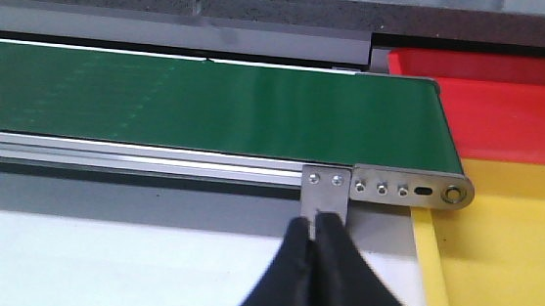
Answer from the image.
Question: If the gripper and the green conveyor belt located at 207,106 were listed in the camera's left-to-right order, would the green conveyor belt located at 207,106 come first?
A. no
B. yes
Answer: B

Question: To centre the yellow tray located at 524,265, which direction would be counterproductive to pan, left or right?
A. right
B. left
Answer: B

